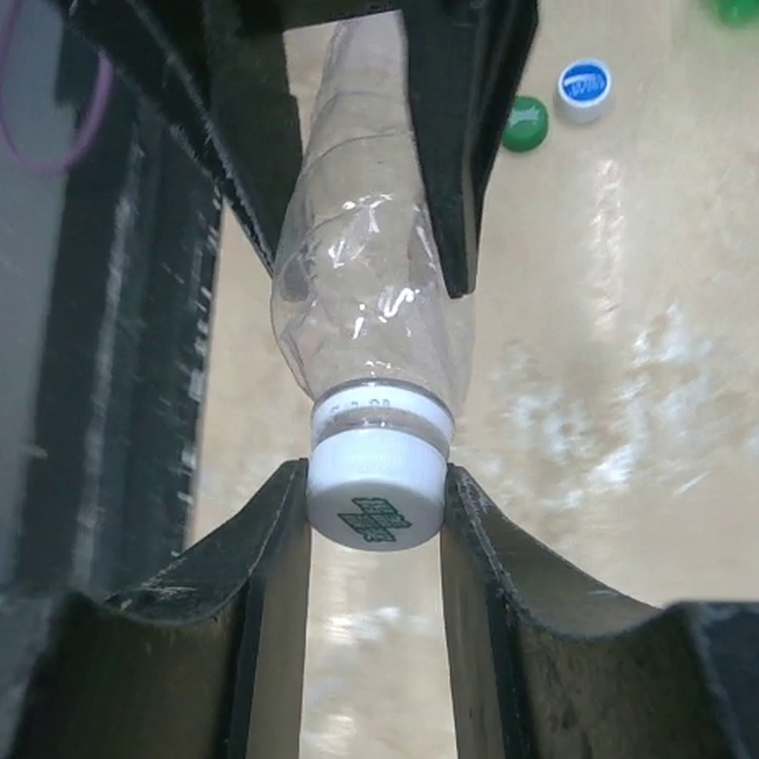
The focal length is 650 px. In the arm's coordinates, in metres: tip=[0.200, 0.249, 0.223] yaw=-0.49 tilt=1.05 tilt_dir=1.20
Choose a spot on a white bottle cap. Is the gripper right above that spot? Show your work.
White bottle cap: at (377, 478)
Where the gripper would land: (458, 495)
Offset right in the image: about 0.004 m
Offset up in the image: about 0.000 m
Image right, in the arm's axes = (cos(yaw), sin(yaw)) = (cos(-0.49), sin(-0.49)) = (0.882, -0.471)
Image up, in the arm's axes = (-sin(yaw), cos(yaw)) = (0.471, 0.882)
Move = offset right * image right + offset up * image up = 0.004 * (0.882, -0.471) + 0.000 * (0.471, 0.882) = (0.004, -0.002) m
New position = tip + move = (0.200, 0.249) + (0.004, -0.002) = (0.204, 0.247) m
Length of the move = sqrt(0.004^2 + (-0.002)^2) = 0.004 m
Lined up (within 0.02 m)? 0.004 < 0.02, so yes
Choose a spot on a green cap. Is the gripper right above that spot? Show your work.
Green cap: at (525, 131)
Where the gripper would land: (458, 495)
Offset right in the image: about 0.044 m
Offset up in the image: about 0.205 m
Image right, in the arm's axes = (cos(yaw), sin(yaw)) = (cos(-0.49), sin(-0.49)) = (0.882, -0.471)
Image up, in the arm's axes = (-sin(yaw), cos(yaw)) = (0.471, 0.882)
Move = offset right * image right + offset up * image up = 0.044 * (0.882, -0.471) + 0.205 * (0.471, 0.882) = (0.135, 0.160) m
New position = tip + move = (0.200, 0.249) + (0.135, 0.160) = (0.335, 0.409) m
Length of the move = sqrt(0.135^2 + 0.160^2) = 0.209 m
Lined up (within 0.02 m)? 0.209 >= 0.02, so no
